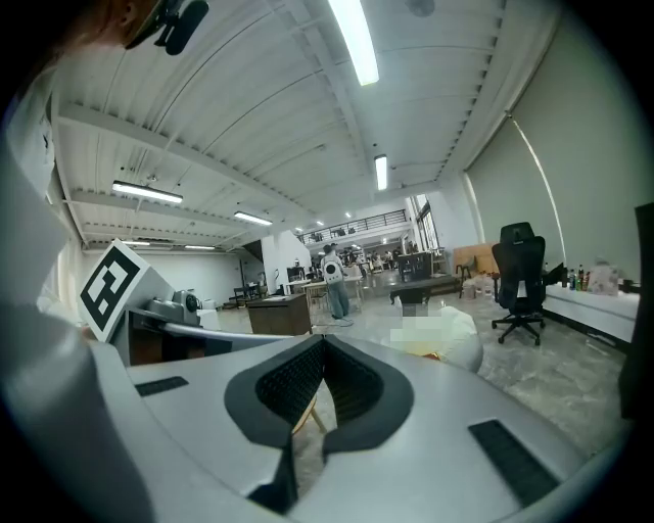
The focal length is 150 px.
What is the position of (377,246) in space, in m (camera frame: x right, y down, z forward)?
(2.084, -0.433, 5.865)

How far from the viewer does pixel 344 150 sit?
7.490ft

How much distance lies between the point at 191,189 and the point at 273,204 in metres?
2.02

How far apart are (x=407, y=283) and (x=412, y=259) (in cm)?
88.1

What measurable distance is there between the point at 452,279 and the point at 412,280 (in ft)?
4.30

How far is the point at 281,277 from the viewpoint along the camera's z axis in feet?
16.00

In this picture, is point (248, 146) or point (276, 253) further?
point (276, 253)

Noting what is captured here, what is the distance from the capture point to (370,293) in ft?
15.14

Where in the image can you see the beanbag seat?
[468, 345]

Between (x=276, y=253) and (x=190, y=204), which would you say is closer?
(x=190, y=204)

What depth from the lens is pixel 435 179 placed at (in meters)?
3.48

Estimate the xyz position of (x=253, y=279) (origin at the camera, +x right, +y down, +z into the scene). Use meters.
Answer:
(-2.618, 0.807, 5.391)

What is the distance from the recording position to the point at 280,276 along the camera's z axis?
487.4cm

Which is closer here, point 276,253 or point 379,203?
point 379,203

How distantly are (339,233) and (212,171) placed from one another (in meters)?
4.37

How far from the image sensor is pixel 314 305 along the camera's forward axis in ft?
14.72

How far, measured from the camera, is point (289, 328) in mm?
1931

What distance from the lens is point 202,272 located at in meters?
4.83
